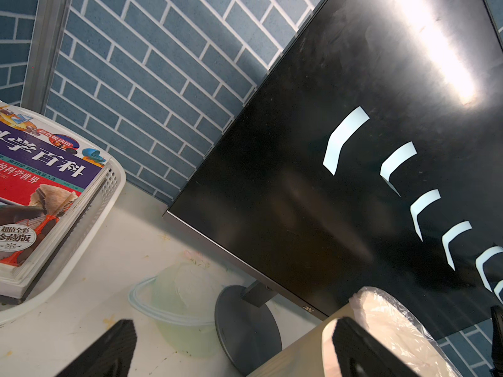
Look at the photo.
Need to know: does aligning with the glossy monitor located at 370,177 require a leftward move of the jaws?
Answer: No
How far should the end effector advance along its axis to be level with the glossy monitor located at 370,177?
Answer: 7.3 in.
